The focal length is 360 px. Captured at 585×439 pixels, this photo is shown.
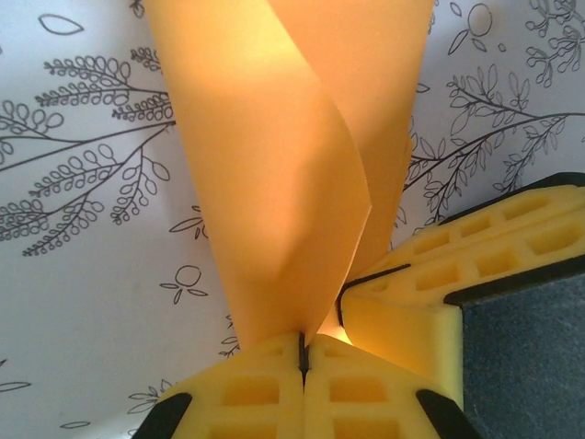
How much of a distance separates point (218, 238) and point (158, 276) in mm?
17

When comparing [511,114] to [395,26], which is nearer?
[395,26]

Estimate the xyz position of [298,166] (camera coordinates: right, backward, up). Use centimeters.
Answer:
(0.2, -9.3, 1.4)

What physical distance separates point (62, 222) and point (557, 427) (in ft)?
0.349

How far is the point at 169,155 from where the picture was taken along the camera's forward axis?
8.1cm

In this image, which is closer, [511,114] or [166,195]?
[166,195]

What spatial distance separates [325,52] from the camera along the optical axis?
8.9cm

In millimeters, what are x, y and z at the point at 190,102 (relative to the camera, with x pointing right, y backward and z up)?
(-22, -79, 26)

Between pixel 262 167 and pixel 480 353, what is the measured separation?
62 mm

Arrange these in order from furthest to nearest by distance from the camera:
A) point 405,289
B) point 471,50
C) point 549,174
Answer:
point 549,174 > point 471,50 > point 405,289

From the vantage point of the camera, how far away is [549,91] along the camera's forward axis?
119 millimetres

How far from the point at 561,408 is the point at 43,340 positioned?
0.348ft

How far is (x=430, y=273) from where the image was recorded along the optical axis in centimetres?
8.4

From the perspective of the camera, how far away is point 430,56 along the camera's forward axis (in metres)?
0.100

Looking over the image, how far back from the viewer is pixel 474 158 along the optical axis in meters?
0.113

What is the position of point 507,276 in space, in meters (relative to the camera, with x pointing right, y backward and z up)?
(0.040, -0.066, -0.011)

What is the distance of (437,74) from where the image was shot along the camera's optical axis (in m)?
0.102

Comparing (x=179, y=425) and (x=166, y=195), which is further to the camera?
(x=166, y=195)

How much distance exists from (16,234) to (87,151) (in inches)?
0.88

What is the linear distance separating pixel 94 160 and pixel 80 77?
17 millimetres

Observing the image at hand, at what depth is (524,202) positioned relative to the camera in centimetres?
9.0

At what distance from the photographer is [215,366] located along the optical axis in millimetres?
73

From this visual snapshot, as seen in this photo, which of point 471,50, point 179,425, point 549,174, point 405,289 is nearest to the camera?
point 179,425
